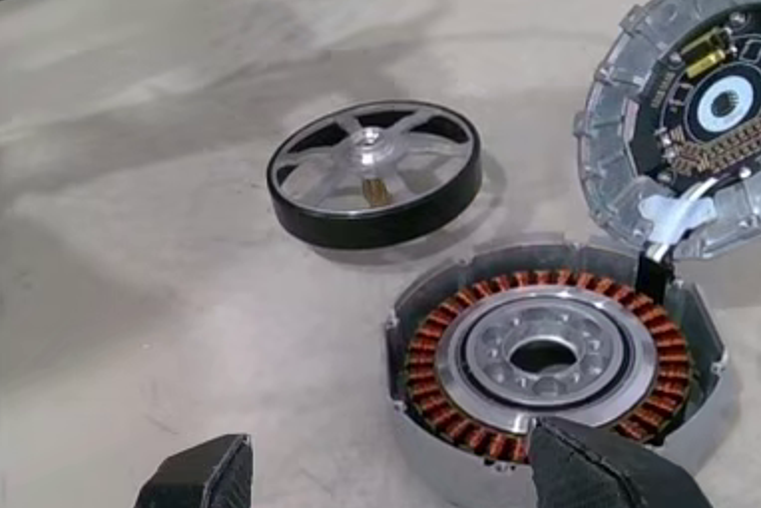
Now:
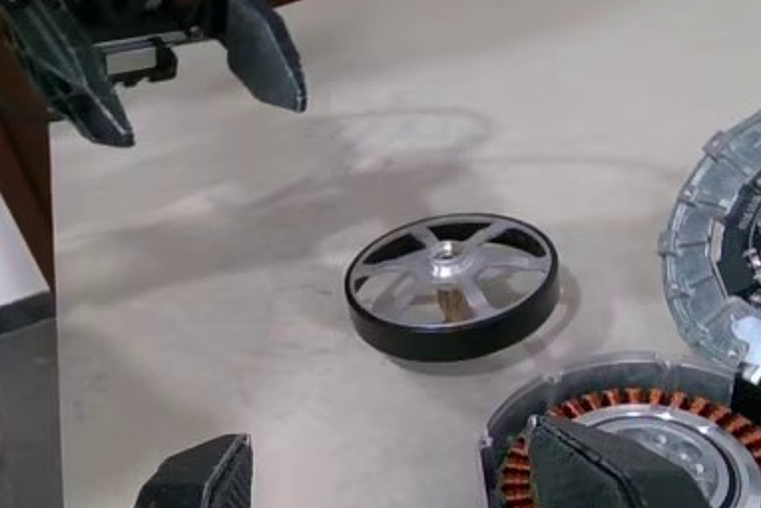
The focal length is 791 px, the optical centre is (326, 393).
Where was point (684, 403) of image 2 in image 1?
[590, 283]
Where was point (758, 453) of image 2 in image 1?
[654, 329]
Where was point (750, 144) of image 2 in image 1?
[665, 18]
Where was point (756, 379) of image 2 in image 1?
[658, 257]
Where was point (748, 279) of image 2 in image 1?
[657, 159]
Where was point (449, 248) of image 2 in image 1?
[371, 135]
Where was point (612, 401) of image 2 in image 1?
[520, 282]
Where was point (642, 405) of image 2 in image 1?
[549, 286]
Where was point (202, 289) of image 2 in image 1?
[133, 183]
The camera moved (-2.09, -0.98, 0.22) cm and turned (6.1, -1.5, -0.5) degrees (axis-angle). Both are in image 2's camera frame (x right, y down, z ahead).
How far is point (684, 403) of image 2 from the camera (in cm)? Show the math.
Match in image 1: (590, 283)
Lens distortion: small
Without the rotation = (590, 283) rotated by (-6.1, 1.5, 0.5) degrees = (611, 370)
Shift in x = 611 - 684 = -73 px
Pixels from centre = 611 - 326 = 285 px
Depth = (focal length × move right - pixels from centre × move ahead) / shift = (791 × (-2.09) - 285 × 0.22) / (-73) = (-1653.19 - 62.7) / (-73) = -1715.89 / (-73) = 23.5 cm
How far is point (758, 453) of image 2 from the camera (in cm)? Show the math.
Match in image 1: (654, 329)
Lens distortion: small
Without the rotation = (654, 329) rotated by (-6.1, 1.5, 0.5) degrees = (678, 416)
Shift in x = 678 - 758 = -80 px
Pixels from centre = 678 - 326 = 352 px
Depth = (focal length × move right - pixels from centre × move ahead) / shift = (791 × (-2.09) - 352 × 0.22) / (-80) = (-1653.19 - 77.44) / (-80) = -1730.63 / (-80) = 21.6 cm
